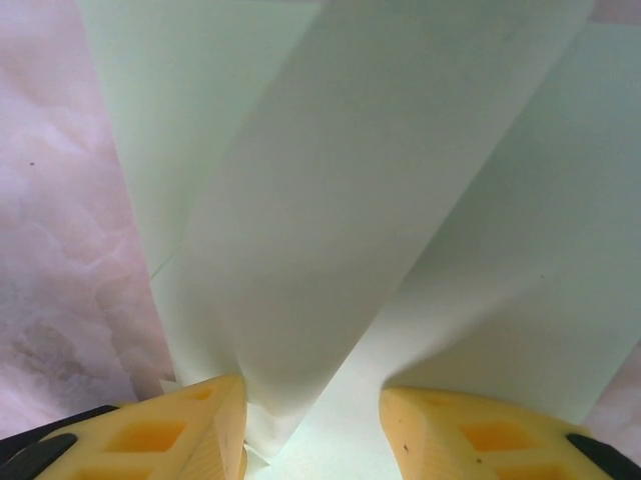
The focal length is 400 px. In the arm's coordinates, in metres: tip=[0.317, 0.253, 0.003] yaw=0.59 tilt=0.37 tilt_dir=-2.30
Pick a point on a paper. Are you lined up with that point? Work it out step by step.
Paper: at (351, 200)
Spot straight below the gripper: (323, 392)
Gap right in the image ≈ 0.005 m
Gap up in the image ≈ 0.053 m
Image right, in the arm's axes = (cos(yaw), sin(yaw)) = (cos(0.59), sin(0.59)) = (0.831, 0.556)
Image up, in the arm's axes = (-sin(yaw), cos(yaw)) = (-0.556, 0.831)
Move = gap right × image right + gap up × image up = 0.005 × (0.831, 0.556) + 0.053 × (-0.556, 0.831) = (-0.025, 0.047) m
Goal = tip + move = (0.317, 0.253) + (-0.025, 0.047) = (0.292, 0.300) m
Length of the move = √((-0.025)² + 0.047²) = 0.053 m
Lined up (within 0.02 m)? 0.053 ≥ 0.02, so no
